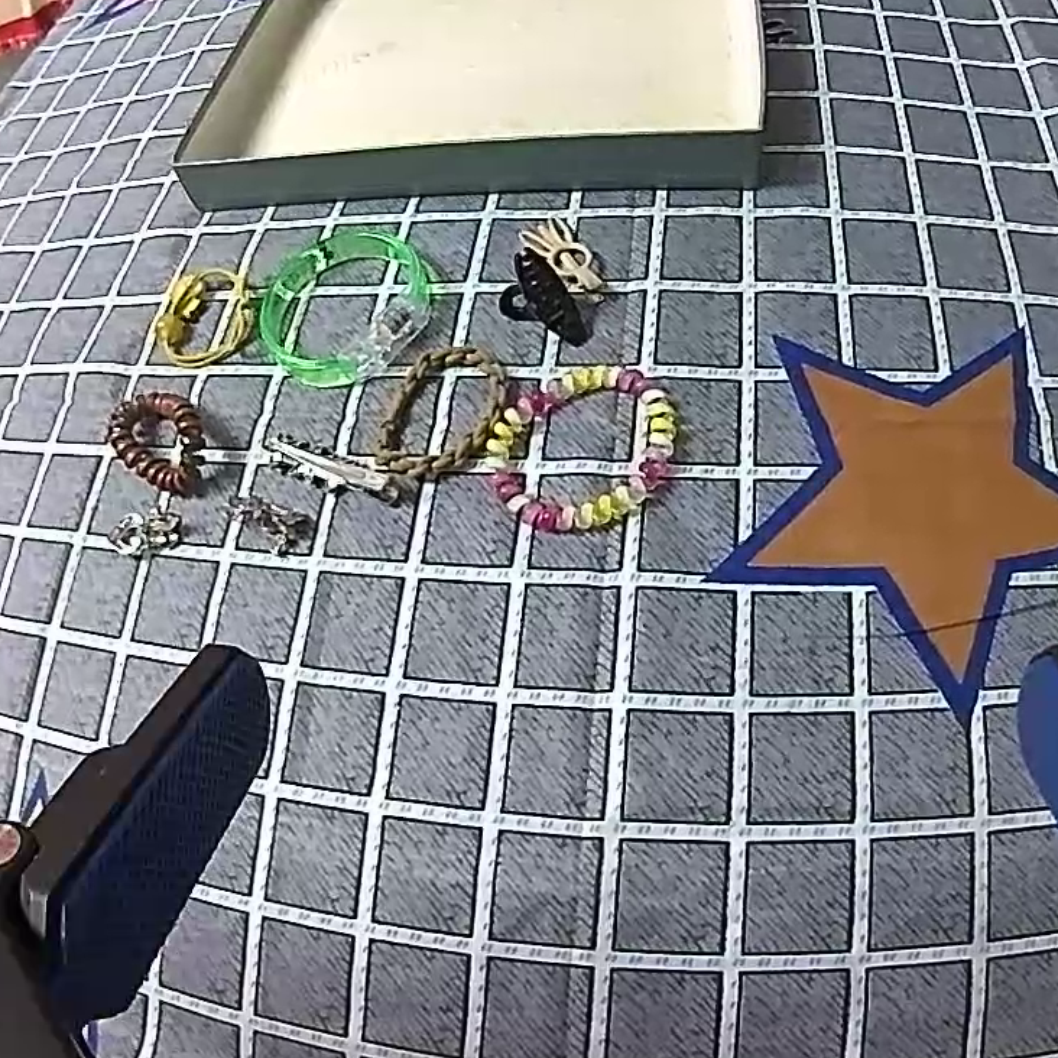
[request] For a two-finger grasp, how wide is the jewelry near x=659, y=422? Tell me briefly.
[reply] roughly 6.9cm
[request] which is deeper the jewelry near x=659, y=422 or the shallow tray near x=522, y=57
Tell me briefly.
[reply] Looks like the shallow tray.
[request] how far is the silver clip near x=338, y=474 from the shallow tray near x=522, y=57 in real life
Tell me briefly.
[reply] 25.9cm or so.
